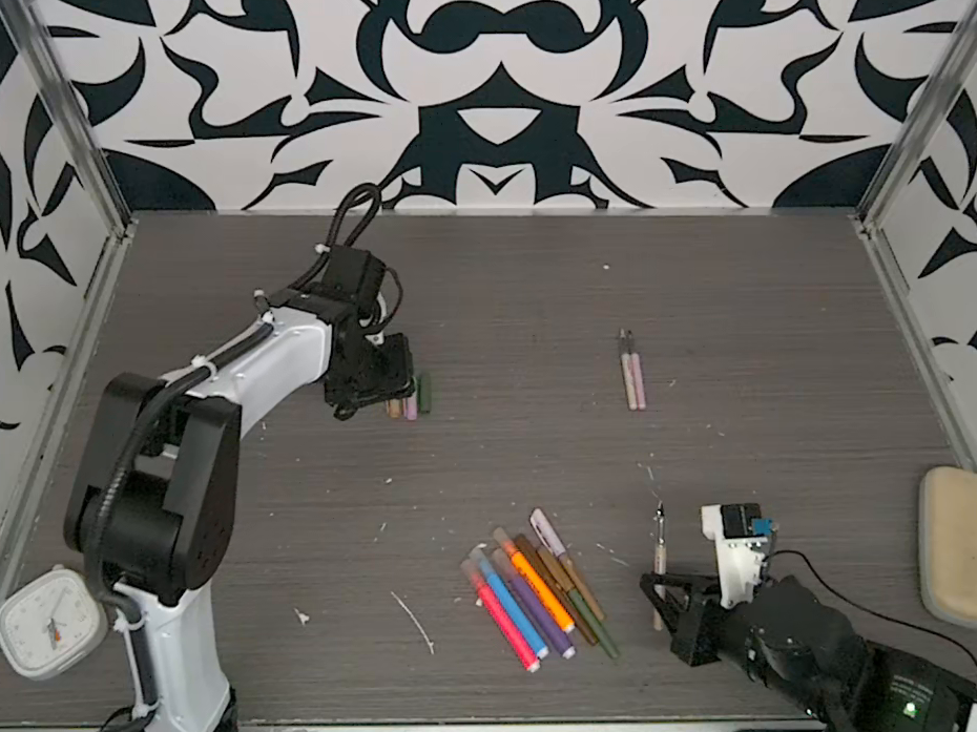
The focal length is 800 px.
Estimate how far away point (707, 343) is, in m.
1.077
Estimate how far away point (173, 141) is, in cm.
118.2
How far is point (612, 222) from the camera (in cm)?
127.2
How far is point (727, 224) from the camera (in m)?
1.257
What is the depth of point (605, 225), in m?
1.268
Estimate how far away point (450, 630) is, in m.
0.843
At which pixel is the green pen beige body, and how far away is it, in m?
(624, 362), 1.055 m
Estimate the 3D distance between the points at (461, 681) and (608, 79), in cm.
78.3
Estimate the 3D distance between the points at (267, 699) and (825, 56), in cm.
103.7
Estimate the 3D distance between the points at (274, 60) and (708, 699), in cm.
91.9
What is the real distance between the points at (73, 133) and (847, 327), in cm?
112.5
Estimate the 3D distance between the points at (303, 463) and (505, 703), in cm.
35.5
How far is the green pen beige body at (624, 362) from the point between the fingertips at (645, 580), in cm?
31.6
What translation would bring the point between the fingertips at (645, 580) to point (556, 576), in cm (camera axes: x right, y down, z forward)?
-8.5, 1.5, 5.5
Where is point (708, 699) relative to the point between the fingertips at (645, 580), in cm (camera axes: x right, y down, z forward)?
6.0, 11.5, -1.3
